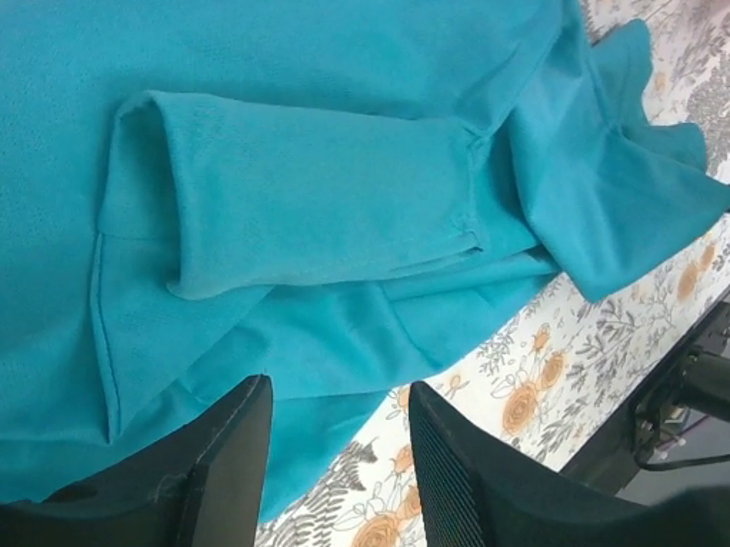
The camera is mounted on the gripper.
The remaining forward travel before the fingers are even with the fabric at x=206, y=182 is 5.9 centimeters.
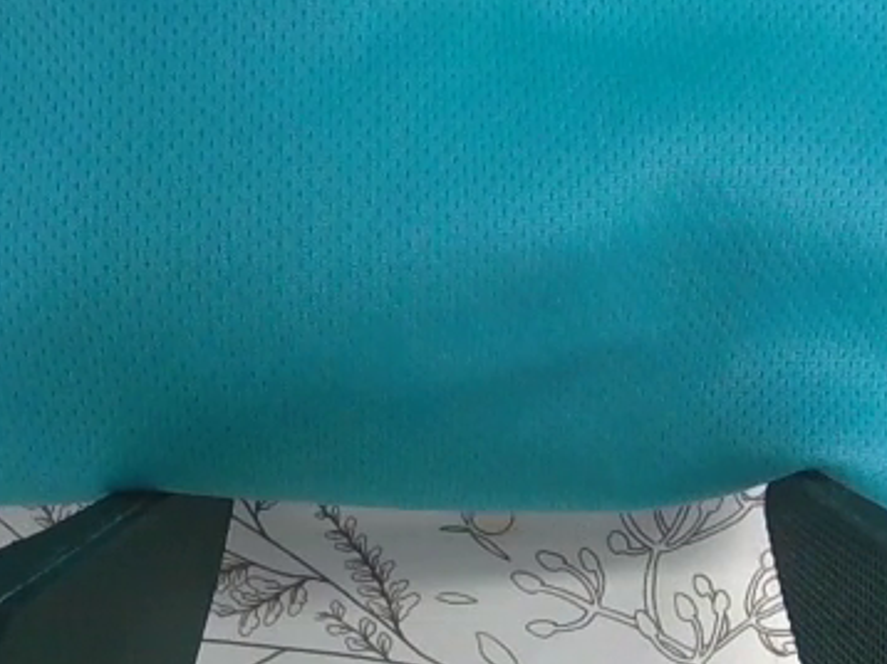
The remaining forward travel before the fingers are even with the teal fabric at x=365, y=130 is 1.8 centimeters.
